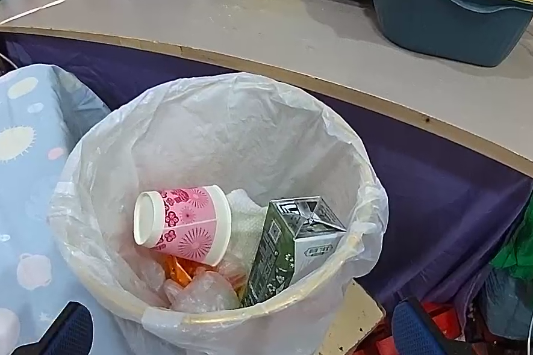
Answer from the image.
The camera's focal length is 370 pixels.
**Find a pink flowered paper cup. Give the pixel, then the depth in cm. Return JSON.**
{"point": [184, 224], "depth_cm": 33.7}

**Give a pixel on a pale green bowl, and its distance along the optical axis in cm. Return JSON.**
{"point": null, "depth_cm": null}

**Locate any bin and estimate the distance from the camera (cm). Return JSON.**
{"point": [217, 231], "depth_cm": 36.0}

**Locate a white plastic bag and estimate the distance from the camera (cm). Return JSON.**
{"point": [241, 135], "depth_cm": 39.4}

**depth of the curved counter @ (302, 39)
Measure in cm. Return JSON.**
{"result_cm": 38.8}

